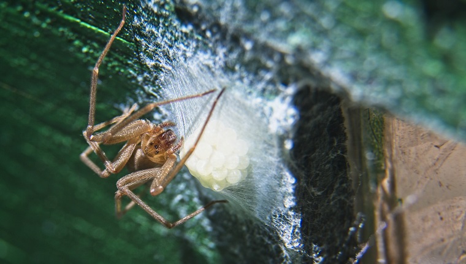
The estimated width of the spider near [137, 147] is 1 centimeter.
